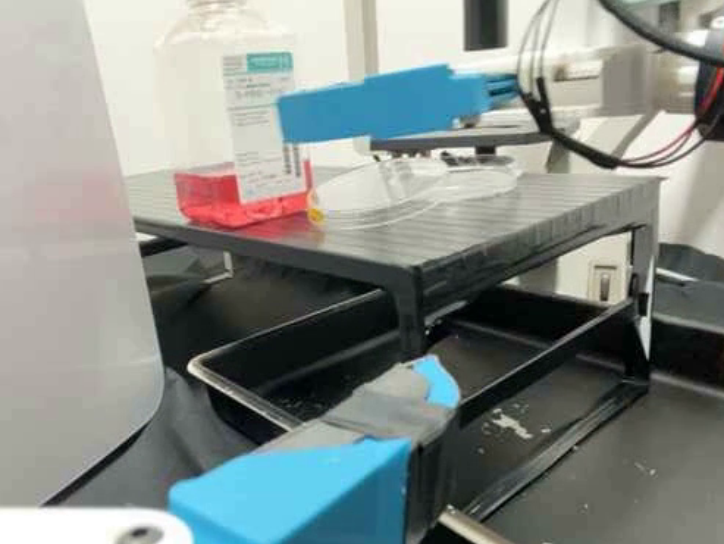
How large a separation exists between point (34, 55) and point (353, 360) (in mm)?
348

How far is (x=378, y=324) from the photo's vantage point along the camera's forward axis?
0.63 metres

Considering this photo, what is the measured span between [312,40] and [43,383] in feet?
2.91

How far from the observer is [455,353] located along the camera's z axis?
0.59 metres

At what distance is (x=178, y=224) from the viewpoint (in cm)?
46.3

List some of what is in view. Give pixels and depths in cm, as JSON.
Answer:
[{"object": "tray", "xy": [693, 538], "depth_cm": 34.6}]

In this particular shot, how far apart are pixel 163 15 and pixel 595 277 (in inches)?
34.74

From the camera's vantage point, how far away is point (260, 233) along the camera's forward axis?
40.8 centimetres

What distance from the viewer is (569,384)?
20.33 inches

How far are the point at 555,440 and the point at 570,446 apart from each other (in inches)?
0.47

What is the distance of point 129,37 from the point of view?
115.3 centimetres

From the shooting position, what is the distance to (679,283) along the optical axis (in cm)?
71.8

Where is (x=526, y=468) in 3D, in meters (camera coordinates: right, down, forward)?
(0.102, 0.122, 0.407)

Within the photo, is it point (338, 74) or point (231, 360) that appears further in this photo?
point (338, 74)

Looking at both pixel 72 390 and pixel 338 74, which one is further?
pixel 338 74

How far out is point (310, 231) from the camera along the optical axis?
0.39 meters

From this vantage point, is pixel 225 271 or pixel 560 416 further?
pixel 225 271

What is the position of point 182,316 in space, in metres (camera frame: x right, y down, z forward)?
(-0.210, 0.053, 0.759)
